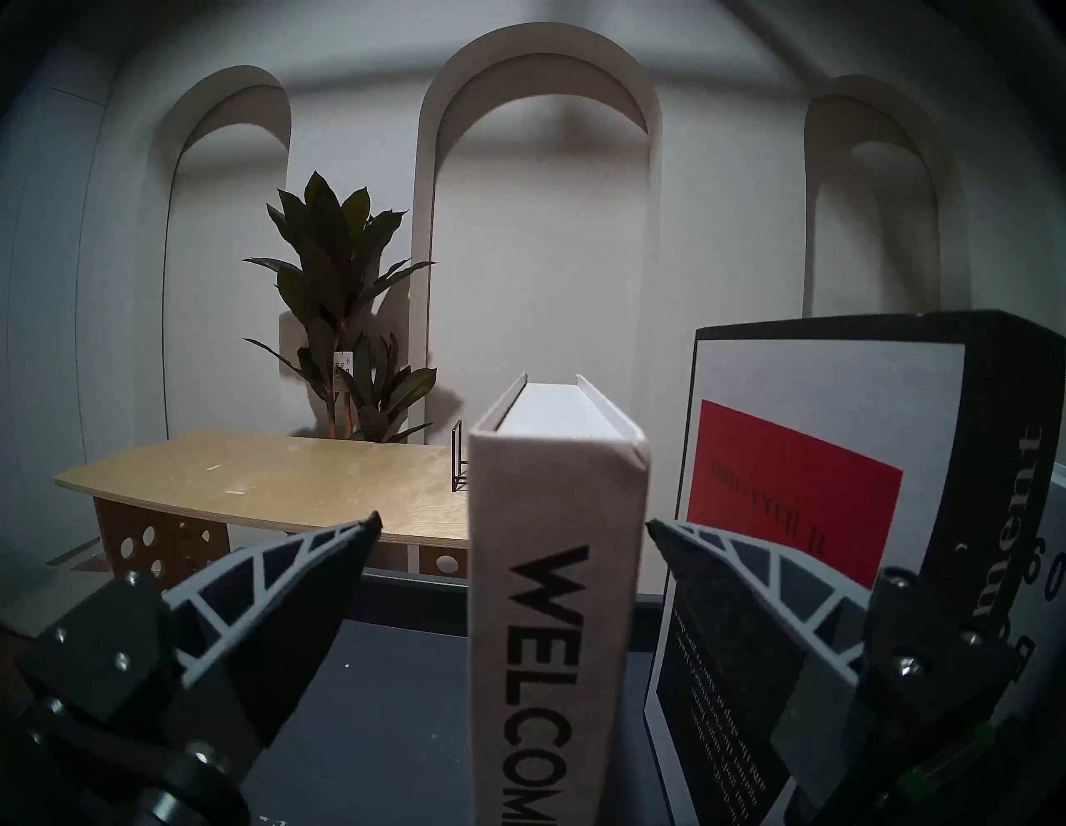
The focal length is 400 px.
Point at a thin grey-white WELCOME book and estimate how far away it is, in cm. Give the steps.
Location: (560, 463)
Endpoints: (469, 599), (633, 602)
Apparent size = sqrt((633 - 469)^2 + (602 - 599)^2) = 164 px
True size: about 2.9 cm
Depth = focal length * true size / apparent size = 400 * 2.9 / 164 = 7.1 cm
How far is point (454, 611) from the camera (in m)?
0.340
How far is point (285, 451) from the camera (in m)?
1.137
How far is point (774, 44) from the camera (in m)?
1.132
